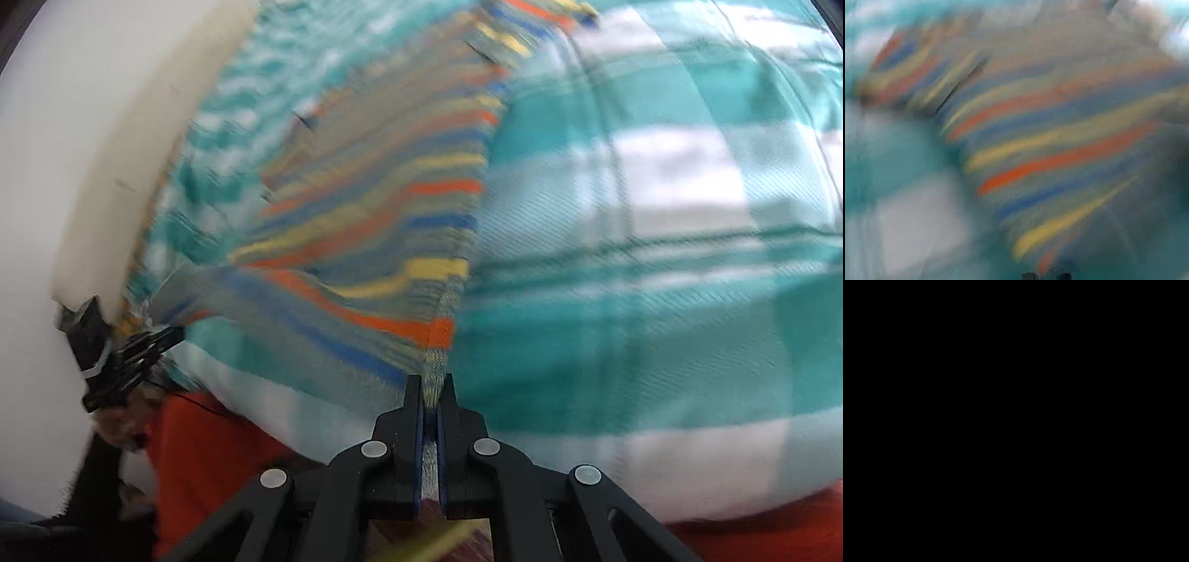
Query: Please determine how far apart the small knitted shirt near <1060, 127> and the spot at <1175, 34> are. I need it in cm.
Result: about 37.3 cm
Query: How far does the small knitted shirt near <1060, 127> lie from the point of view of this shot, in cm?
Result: about 28.9 cm
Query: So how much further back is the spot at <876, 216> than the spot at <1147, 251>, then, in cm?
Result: about 3.4 cm
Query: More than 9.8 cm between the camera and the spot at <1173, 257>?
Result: yes
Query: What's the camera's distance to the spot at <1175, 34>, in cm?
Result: about 48.5 cm
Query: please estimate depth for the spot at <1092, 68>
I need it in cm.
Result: about 37.5 cm
